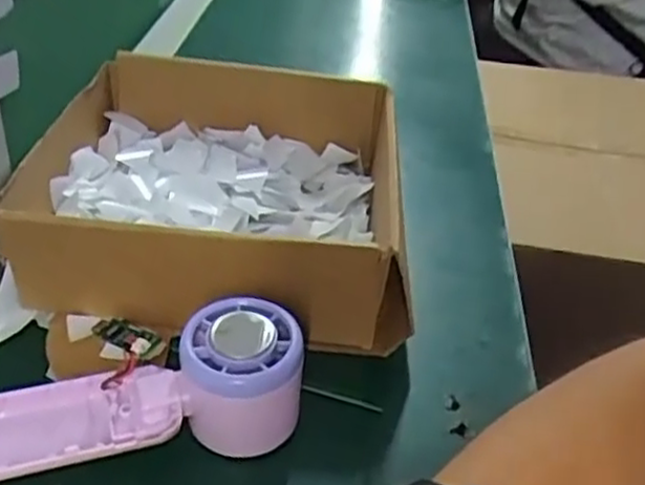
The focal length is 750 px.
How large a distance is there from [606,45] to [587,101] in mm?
352

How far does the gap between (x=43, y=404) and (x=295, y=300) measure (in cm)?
13.4

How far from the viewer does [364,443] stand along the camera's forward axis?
372 mm

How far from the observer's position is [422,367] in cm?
40.7

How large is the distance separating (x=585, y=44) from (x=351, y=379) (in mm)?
970

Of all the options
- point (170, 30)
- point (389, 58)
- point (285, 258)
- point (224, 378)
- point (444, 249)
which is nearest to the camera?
point (224, 378)

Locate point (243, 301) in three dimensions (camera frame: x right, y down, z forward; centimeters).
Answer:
(-3.8, 2.8, 35.9)

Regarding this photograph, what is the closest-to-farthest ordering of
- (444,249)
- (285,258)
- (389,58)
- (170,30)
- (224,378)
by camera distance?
(224,378)
(285,258)
(444,249)
(389,58)
(170,30)

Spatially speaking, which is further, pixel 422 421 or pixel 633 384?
pixel 422 421

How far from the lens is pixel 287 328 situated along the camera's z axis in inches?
13.91

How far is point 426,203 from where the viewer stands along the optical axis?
20.94 inches

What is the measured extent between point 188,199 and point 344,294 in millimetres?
141

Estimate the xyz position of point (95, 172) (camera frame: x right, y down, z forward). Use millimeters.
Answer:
(-152, -47, 496)

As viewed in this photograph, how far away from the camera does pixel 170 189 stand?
18.95 inches

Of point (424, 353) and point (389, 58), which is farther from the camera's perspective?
point (389, 58)

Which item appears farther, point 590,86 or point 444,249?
point 590,86

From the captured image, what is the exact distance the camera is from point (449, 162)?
58.6 cm

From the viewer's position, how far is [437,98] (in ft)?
2.27

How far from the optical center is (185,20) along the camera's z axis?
1.19 meters

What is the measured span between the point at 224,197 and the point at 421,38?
16.30 inches

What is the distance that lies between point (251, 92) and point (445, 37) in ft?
1.20

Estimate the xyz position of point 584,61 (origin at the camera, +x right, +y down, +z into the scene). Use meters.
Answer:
(0.418, -0.288, 1.205)

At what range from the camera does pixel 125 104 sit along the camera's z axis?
0.55 meters
